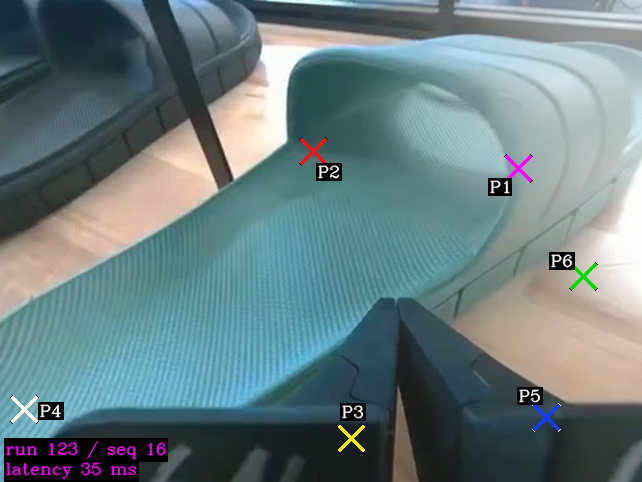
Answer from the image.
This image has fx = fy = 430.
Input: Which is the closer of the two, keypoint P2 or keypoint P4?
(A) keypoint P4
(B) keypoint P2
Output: A
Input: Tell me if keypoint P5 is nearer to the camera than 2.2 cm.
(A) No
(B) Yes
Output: A
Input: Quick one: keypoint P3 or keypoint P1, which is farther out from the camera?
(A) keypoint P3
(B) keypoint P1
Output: B
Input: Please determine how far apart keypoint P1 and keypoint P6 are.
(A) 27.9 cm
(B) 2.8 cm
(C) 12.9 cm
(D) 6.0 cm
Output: D
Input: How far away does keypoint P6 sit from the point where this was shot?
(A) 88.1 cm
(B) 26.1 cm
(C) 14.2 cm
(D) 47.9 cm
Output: C
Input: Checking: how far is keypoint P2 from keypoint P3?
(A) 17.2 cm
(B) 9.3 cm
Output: A
